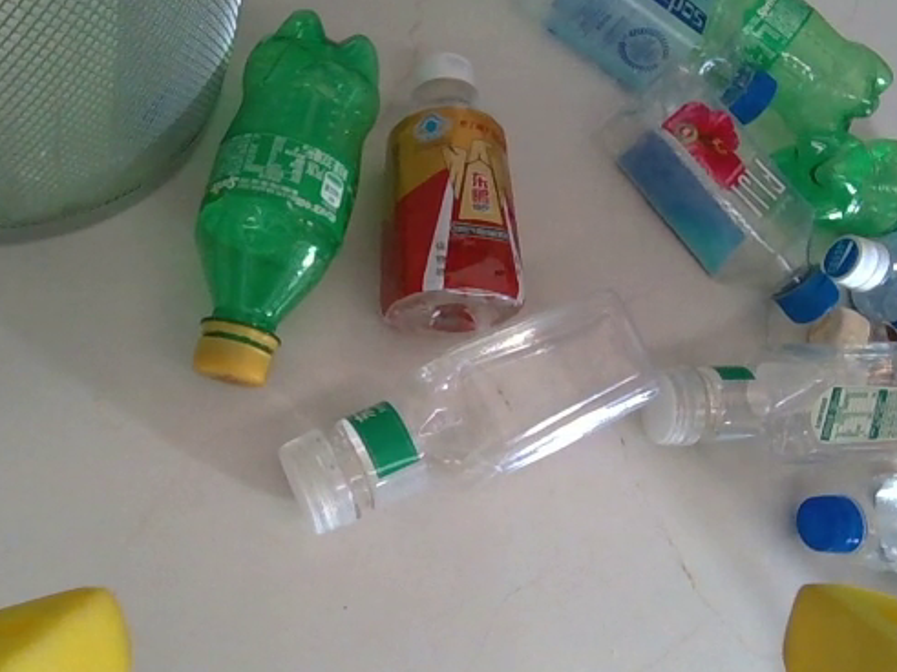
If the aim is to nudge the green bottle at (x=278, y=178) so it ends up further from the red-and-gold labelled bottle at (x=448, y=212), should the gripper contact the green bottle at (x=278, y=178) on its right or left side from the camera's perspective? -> right
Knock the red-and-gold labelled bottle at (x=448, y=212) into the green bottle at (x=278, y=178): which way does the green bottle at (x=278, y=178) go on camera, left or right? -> left
